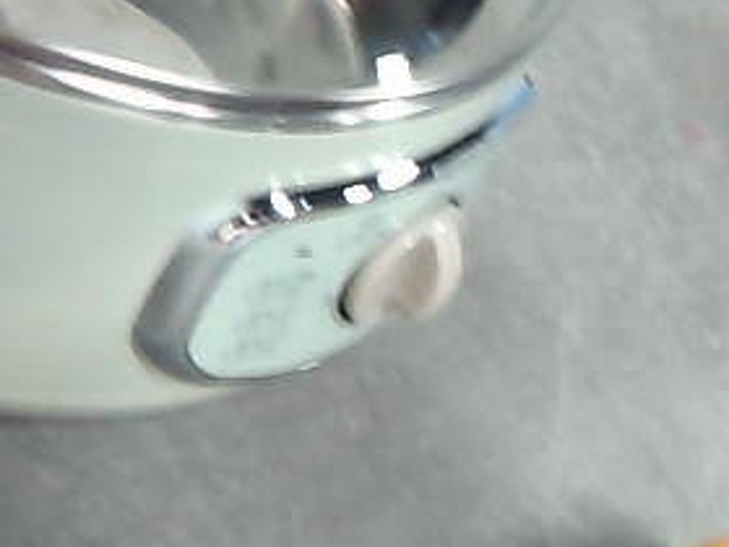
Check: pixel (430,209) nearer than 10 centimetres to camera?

No.

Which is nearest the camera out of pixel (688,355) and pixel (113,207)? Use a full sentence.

The nearer to the camera, of pixel (688,355) and pixel (113,207), is pixel (113,207).

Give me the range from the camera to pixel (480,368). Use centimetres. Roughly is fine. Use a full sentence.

In this image, the depth of pixel (480,368) is roughly 41 centimetres.

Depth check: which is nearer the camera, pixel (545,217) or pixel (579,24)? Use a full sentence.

Depth-wise, of pixel (545,217) and pixel (579,24), the nearer is pixel (545,217).

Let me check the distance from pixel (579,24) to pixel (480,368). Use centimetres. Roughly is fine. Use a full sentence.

The distance from pixel (579,24) to pixel (480,368) is 21 centimetres.

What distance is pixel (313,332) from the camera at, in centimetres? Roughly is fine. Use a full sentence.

The camera is separated from pixel (313,332) by 30 centimetres.

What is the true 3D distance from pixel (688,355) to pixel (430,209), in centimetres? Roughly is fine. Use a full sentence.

The estimated distance from pixel (430,209) to pixel (688,355) is 21 centimetres.

